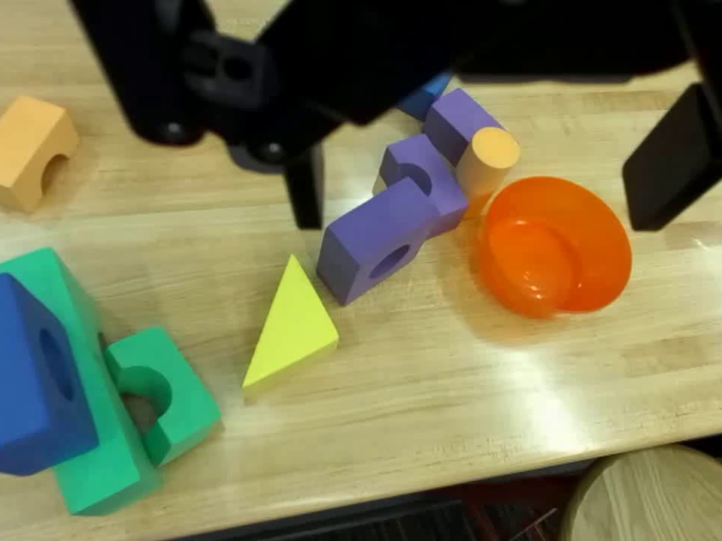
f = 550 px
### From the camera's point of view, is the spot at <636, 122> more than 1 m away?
No.

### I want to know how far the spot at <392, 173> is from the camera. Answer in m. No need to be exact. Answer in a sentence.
I'd estimate 0.49 m.

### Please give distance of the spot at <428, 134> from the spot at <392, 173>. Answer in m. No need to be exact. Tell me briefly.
About 0.05 m apart.

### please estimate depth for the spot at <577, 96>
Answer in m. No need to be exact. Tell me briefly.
0.63 m or so.

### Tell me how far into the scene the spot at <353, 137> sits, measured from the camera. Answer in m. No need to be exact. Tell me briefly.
0.55 m or so.

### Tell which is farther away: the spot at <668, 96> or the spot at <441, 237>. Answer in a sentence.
I'd go with the spot at <668, 96>.

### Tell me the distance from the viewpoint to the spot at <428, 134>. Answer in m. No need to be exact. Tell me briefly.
About 0.50 m from the camera.

